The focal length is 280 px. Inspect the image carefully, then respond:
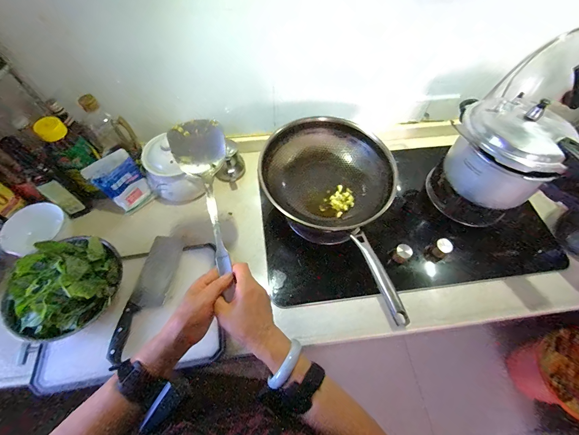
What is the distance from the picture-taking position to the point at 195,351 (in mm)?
559

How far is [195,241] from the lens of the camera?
68.8 centimetres

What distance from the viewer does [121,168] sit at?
67.1 centimetres

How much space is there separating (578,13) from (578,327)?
1.020 m

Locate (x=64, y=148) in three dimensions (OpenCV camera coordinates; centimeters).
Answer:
(-49.7, -15.1, 61.6)

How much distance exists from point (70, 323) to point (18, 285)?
116 millimetres

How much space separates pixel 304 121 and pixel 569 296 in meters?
0.729

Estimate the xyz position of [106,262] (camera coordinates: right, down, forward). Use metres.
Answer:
(-0.387, 0.095, 0.591)

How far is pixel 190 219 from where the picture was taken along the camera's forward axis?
71.8 centimetres

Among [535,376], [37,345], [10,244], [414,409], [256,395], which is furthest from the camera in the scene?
[414,409]

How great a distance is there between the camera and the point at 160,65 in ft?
2.620

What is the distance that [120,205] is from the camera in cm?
70.2

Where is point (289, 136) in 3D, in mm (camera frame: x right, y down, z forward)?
(0, -207, 711)

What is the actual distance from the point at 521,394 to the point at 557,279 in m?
0.690

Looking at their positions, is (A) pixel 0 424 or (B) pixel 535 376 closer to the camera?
(A) pixel 0 424

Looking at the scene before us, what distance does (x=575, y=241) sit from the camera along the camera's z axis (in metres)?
0.650

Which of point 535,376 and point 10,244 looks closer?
point 10,244

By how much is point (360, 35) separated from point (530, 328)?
1312mm

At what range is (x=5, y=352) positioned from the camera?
1.893ft

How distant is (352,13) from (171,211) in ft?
2.434

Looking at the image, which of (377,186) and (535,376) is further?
(535,376)

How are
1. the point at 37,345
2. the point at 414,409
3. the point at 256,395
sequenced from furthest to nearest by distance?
the point at 414,409 > the point at 37,345 > the point at 256,395

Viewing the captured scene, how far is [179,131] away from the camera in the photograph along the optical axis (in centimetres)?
48.1
